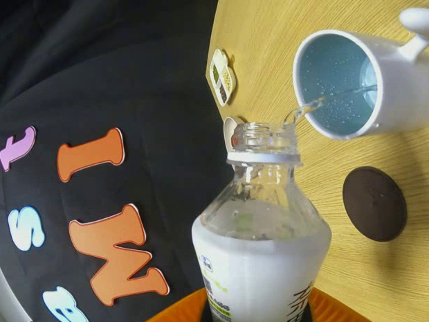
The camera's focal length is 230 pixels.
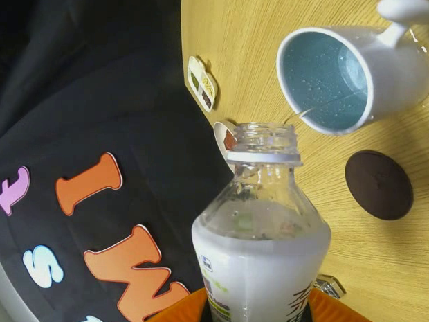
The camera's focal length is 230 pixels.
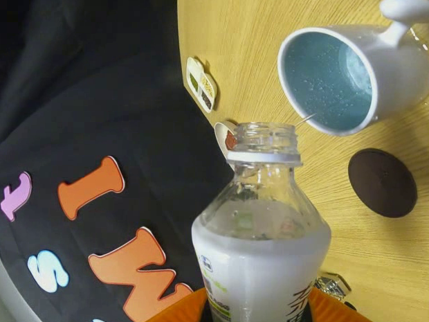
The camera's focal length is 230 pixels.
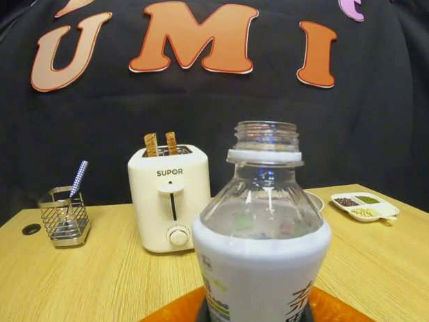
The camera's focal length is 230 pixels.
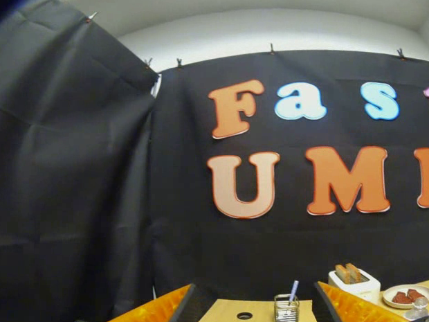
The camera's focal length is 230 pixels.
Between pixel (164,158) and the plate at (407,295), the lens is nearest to the plate at (407,295).
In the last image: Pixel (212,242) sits 865 mm from the camera.
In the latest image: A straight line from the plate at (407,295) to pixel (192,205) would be 950 mm long.
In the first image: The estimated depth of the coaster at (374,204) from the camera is 211 mm.
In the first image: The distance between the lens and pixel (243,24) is 390 mm.
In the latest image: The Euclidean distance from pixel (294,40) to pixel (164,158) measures 1143 mm.
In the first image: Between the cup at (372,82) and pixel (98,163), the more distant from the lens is pixel (98,163).
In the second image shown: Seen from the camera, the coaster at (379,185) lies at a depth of 218 mm.
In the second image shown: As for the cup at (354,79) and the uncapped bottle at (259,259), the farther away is the cup.
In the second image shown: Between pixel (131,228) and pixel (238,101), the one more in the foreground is pixel (238,101).
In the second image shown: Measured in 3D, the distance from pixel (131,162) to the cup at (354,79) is 718 mm.
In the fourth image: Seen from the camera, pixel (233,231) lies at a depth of 79 mm.
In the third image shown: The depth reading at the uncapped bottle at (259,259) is 71 mm.
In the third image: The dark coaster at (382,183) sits 215 mm from the camera.
